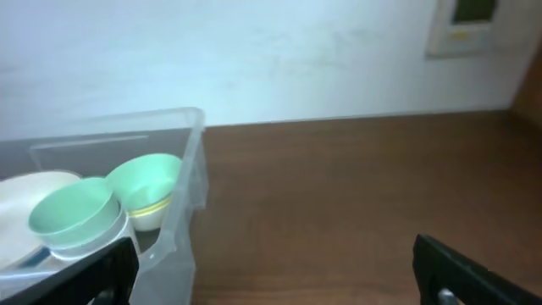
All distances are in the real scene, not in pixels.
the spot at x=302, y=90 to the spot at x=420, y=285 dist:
56cm
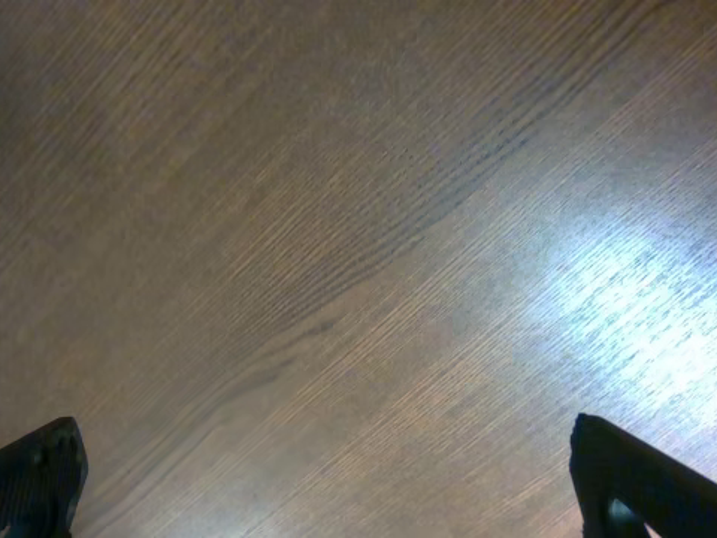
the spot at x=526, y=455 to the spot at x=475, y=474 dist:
4cm
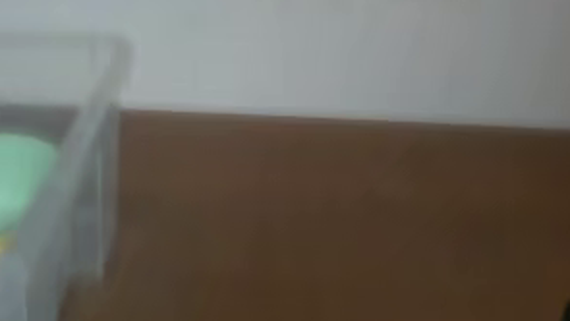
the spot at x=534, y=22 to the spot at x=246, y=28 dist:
27cm
